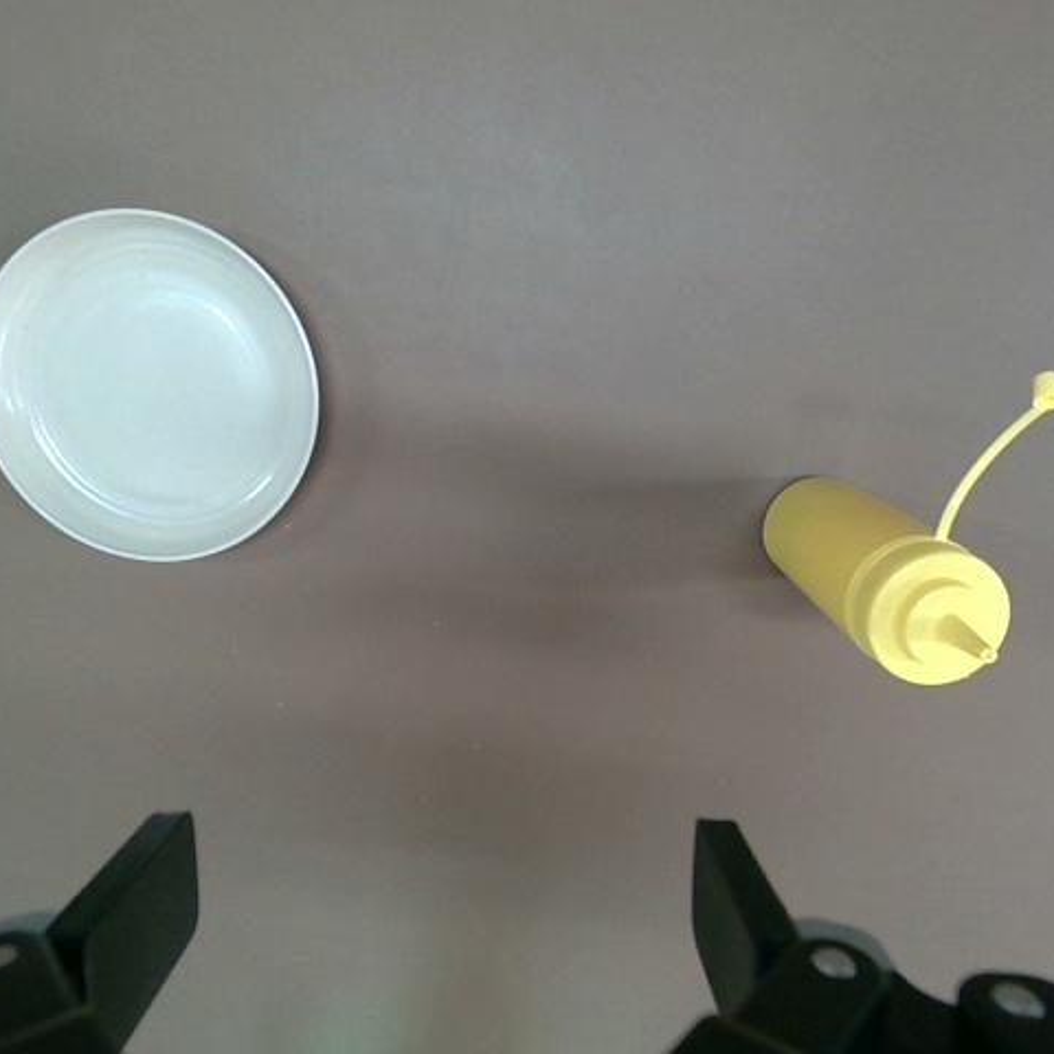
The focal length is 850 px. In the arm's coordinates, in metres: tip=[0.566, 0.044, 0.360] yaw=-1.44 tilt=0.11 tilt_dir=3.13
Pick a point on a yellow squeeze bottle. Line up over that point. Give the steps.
Yellow squeeze bottle: at (925, 604)
Going straight down, the gripper lands at: (493, 494)
Gap right in the image ≈ 0.183 m
Gap up in the image ≈ -0.016 m
Image right, in the arm's axes = (cos(yaw), sin(yaw)) = (cos(-1.44), sin(-1.44)) = (0.130, -0.991)
Image up, in the arm's axes = (-sin(yaw), cos(yaw)) = (0.991, 0.130)
Move = gap right × image right + gap up × image up = 0.183 × (0.130, -0.991) + (-0.016) × (0.991, 0.130) = (0.008, -0.183) m
New position = tip + move = (0.566, 0.044) + (0.008, -0.183) = (0.574, -0.139) m
Length of the move = √(0.008² + (-0.183)²) = 0.183 m
Already lined up (within 0.02 m)? 0.183 ≥ 0.02, so no
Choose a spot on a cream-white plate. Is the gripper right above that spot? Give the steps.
Cream-white plate: at (143, 374)
Going straight down, the gripper lands at: (493, 494)
Gap right in the image ≈ -0.205 m
Gap up in the image ≈ 0.075 m
Image right, in the arm's axes = (cos(yaw), sin(yaw)) = (cos(-1.44), sin(-1.44)) = (0.130, -0.991)
Image up, in the arm's axes = (-sin(yaw), cos(yaw)) = (0.991, 0.130)
Move = gap right × image right + gap up × image up = -0.205 × (0.130, -0.991) + 0.075 × (0.991, 0.130) = (0.048, 0.213) m
New position = tip + move = (0.566, 0.044) + (0.048, 0.213) = (0.614, 0.257) m
Length of the move = √(0.048² + 0.213²) = 0.218 m
Lined up (within 0.02 m)? 0.218 ≥ 0.02, so no
